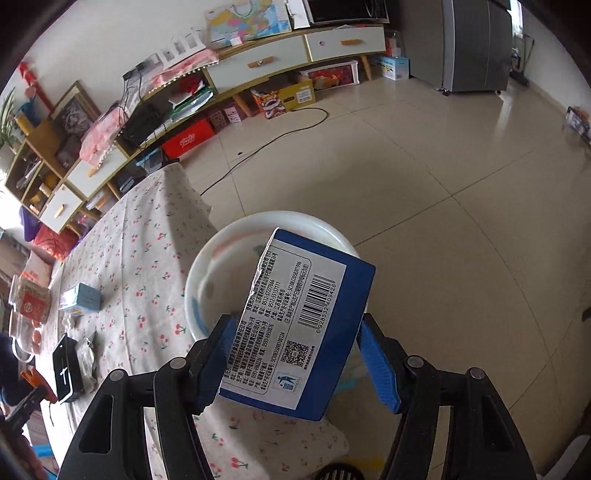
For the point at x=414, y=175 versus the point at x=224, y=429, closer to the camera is the point at x=224, y=429.
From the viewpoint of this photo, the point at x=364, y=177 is 650 millimeters away.
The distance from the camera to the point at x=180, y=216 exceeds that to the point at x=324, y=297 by 220 millimeters.
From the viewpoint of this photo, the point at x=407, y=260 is 506 millimeters away.
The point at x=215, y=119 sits 972 millimeters from the camera.
